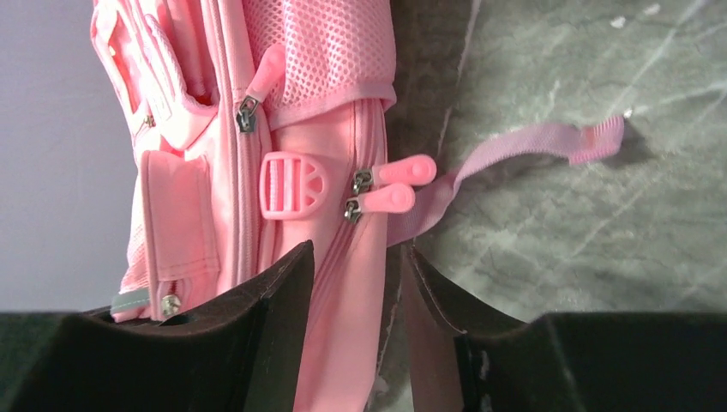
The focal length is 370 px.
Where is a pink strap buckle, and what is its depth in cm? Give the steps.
Location: (294, 176)
Edges: (260, 185), (328, 185)
Apparent span = 328 − 260 = 68 px
Physical span ≈ 3.1 cm
Depth = focal length × physical span ÷ apparent span = 370 × 3.1 ÷ 68 = 16.9 cm
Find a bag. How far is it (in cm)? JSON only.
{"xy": [253, 79], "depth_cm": 16.5}
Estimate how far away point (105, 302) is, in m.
0.67
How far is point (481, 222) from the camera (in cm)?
19.1
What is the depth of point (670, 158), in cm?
13.2
